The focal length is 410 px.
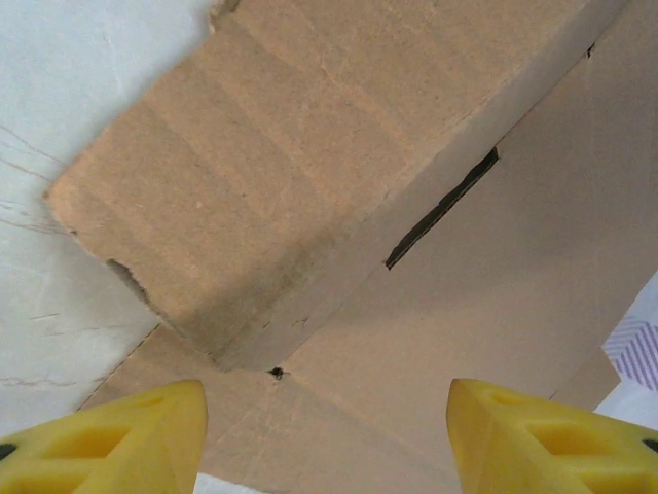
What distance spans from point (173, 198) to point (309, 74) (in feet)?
0.127

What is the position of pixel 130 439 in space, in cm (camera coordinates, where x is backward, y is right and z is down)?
(-6.5, -3.1, 3.1)

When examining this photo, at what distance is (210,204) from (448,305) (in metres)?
0.143

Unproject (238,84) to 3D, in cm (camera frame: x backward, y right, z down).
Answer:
(-8.5, -1.8, -3.4)

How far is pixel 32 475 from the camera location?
0.058 metres

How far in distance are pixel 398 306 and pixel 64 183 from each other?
128 millimetres

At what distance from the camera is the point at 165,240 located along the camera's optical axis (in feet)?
0.272

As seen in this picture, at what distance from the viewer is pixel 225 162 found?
0.276 ft

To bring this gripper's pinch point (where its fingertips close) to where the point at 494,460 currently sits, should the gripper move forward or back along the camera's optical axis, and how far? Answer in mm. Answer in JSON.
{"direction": "back", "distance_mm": 23}

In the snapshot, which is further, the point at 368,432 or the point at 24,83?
the point at 368,432

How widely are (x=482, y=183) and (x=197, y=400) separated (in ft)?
0.428

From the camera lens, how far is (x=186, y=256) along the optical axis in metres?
0.083

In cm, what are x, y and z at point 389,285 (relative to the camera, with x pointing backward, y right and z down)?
(-15.9, 2.6, 1.5)

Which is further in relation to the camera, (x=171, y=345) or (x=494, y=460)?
(x=171, y=345)

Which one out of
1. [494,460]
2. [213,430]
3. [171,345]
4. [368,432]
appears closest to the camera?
[494,460]

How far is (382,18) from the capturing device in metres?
0.086

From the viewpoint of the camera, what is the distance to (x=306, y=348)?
147 millimetres

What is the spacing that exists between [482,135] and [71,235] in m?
0.105

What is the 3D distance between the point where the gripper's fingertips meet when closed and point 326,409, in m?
0.085

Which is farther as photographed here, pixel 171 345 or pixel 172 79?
pixel 171 345

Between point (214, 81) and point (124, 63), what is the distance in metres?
0.017

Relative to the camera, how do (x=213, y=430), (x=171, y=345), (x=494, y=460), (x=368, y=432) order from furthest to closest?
(x=368, y=432) > (x=213, y=430) > (x=171, y=345) > (x=494, y=460)

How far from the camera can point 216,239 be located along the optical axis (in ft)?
0.274

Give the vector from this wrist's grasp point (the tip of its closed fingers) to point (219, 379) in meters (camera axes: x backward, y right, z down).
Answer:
(-0.035, -0.034, 0.006)

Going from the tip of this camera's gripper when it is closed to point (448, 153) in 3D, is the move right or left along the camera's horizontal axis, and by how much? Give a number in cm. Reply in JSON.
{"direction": "right", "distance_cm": 2.9}

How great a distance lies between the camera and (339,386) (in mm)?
170

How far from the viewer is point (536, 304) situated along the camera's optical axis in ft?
0.839
